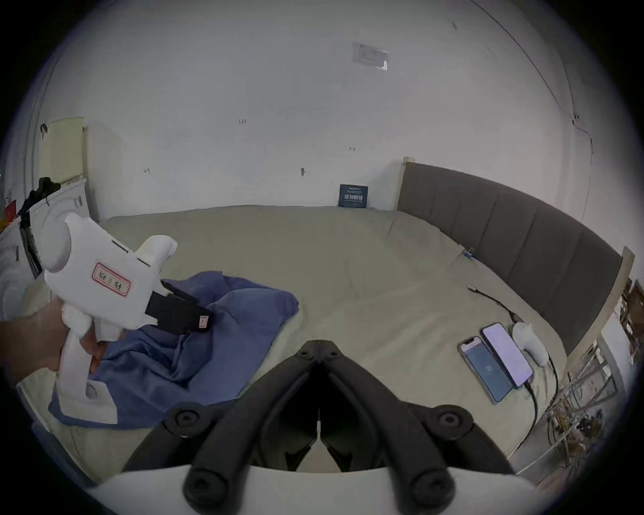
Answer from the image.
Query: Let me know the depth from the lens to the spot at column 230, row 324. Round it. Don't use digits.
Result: Twenty-five centimetres
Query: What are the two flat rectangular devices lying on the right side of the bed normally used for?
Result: Calling, messaging and using apps
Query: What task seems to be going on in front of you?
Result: Someone seems to be handling or folding a blue cloth on a bed using hand-held grippers.
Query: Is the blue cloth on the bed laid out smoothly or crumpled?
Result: Crumpled
